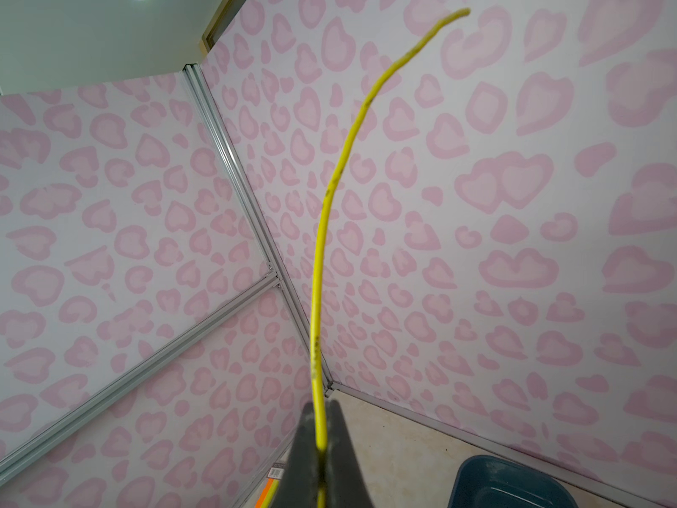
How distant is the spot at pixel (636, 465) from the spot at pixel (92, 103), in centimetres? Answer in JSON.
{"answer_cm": 115.1}

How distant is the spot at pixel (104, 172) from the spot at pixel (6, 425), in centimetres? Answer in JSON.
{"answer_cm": 47.2}

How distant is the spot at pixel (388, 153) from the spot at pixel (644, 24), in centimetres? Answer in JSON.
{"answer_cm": 30.1}

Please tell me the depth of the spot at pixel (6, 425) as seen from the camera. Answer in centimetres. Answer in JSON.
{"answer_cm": 45.9}

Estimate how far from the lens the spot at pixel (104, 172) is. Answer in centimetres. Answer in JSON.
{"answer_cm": 57.8}

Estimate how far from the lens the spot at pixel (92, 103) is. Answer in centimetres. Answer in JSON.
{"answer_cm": 56.5}

